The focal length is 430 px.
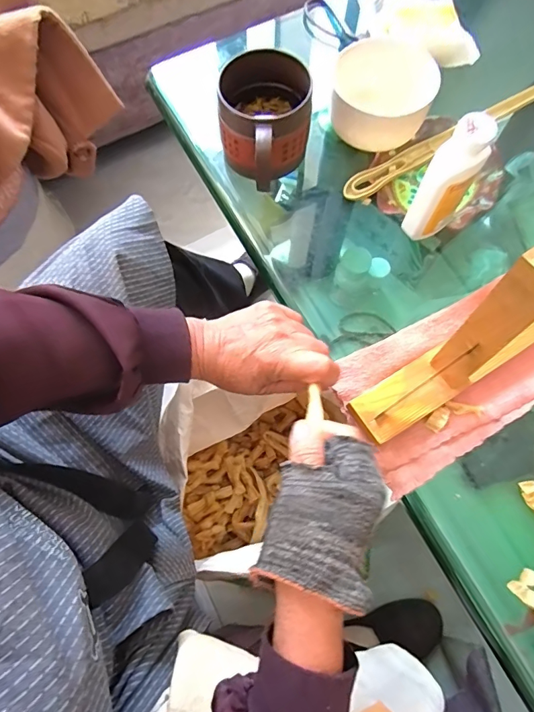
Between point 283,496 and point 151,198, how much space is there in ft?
3.182

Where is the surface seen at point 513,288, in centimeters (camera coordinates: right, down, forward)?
(15.1, -4.0, 27.6)

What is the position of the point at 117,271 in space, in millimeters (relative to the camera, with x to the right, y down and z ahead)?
(-161, -89, 468)

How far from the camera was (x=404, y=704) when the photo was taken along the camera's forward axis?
35.8cm

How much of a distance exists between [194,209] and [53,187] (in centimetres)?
33.6

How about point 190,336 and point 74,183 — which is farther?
point 74,183

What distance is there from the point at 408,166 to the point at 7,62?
0.556 m

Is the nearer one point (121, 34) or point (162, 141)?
point (121, 34)

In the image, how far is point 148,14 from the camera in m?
0.849

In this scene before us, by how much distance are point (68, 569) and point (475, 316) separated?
0.325 metres

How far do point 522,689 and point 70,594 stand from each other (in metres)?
0.441

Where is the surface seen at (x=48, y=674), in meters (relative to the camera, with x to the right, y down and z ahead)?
(-0.100, 0.146, 0.182)

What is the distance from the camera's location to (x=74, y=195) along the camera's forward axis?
1068 mm

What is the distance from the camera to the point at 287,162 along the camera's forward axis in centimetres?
48.6

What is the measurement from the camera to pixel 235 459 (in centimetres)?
69.4

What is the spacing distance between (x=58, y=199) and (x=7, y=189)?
1.383 feet

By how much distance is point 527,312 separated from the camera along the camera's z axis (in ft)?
0.905

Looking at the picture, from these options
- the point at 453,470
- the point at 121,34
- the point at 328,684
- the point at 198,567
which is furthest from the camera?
the point at 121,34

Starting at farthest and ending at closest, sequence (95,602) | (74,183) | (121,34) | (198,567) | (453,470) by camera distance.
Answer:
(74,183), (121,34), (453,470), (198,567), (95,602)

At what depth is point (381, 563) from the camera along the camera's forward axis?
2.556 ft

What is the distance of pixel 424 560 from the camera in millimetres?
754

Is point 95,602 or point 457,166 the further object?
point 457,166

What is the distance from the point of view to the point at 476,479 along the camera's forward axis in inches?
26.07
